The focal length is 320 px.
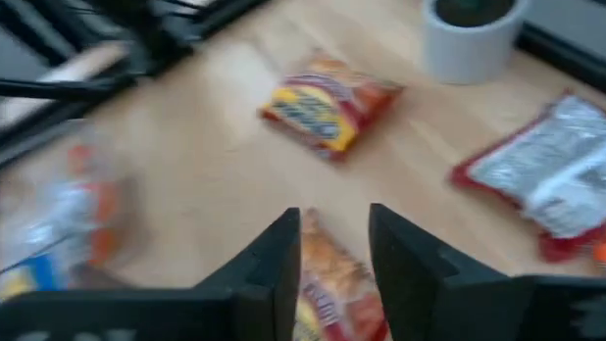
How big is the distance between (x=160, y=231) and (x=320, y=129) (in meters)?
0.23

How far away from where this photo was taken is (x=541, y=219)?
0.830 ft

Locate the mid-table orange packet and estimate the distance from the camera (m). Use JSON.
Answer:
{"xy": [331, 281], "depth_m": 0.269}

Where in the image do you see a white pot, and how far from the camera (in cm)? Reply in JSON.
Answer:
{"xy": [476, 32], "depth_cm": 30.4}

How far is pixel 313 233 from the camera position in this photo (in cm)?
29.8

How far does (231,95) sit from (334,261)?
0.976ft

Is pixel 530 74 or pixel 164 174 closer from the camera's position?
pixel 530 74

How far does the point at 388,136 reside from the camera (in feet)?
1.18

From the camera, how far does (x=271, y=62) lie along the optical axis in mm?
478

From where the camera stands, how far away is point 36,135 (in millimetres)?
534

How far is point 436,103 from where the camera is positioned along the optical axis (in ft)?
1.19

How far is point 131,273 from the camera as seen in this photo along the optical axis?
36.6 centimetres

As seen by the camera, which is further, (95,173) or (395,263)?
(95,173)

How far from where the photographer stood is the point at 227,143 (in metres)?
0.42

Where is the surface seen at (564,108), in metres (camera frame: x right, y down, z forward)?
(0.239, -0.057, 0.289)

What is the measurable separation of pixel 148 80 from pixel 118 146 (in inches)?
5.18

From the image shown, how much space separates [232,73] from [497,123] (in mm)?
364

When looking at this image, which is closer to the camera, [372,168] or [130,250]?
[372,168]

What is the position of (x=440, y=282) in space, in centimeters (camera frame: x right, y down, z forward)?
(2.6, 2.1, 6.0)
